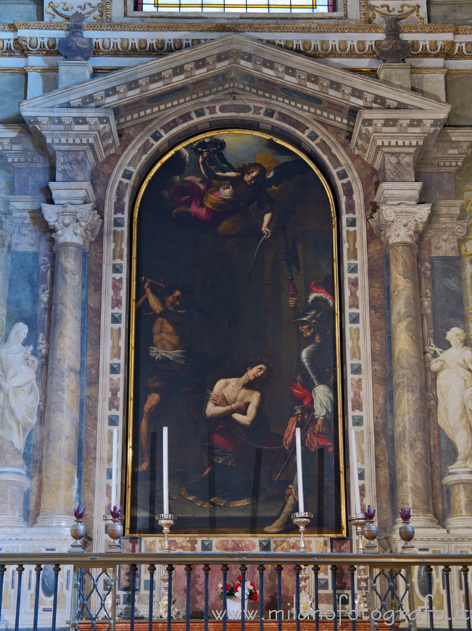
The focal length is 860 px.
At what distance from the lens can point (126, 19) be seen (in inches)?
452

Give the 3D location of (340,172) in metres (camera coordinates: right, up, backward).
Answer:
(1.35, 1.85, -11.09)

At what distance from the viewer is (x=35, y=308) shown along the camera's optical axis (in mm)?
10328

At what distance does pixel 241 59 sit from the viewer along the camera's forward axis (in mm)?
10875

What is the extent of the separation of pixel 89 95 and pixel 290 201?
2.83 metres

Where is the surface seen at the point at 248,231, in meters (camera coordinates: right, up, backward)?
(0.16, 1.06, -10.94)

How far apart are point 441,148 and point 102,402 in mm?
5295

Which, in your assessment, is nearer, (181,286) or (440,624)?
(440,624)

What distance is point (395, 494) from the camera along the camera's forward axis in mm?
9492

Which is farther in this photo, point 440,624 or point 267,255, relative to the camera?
point 267,255

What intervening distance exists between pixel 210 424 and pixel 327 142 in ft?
13.1

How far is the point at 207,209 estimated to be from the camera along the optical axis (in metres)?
11.1

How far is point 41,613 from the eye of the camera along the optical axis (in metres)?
8.77

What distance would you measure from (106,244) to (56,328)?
1406 mm

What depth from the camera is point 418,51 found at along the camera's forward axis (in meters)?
11.2

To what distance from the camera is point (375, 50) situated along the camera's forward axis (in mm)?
11039

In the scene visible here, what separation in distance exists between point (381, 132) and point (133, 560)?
621cm

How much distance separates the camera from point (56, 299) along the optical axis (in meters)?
9.99

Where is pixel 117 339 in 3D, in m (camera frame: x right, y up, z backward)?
(-1.43, -0.29, -10.35)

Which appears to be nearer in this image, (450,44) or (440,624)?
(440,624)

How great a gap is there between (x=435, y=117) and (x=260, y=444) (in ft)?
14.5
